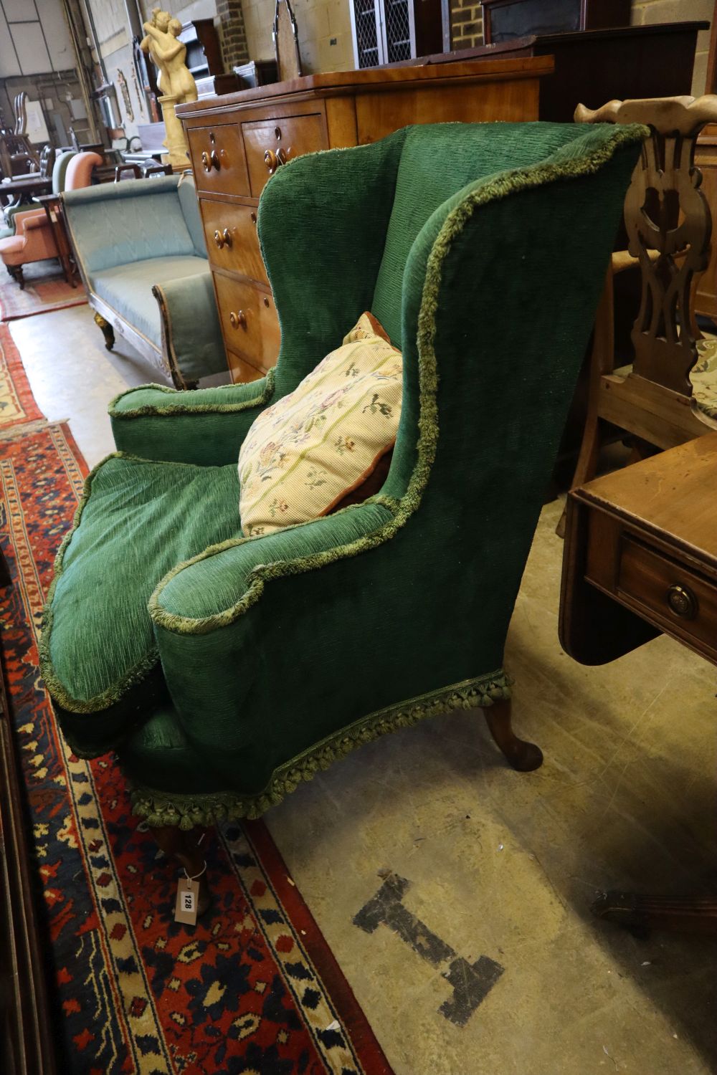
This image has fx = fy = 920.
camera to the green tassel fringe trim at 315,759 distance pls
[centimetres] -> 147.6
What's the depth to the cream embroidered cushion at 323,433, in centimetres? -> 146.7
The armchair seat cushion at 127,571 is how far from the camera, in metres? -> 1.524
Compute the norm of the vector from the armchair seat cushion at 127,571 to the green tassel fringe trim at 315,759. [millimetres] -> 439
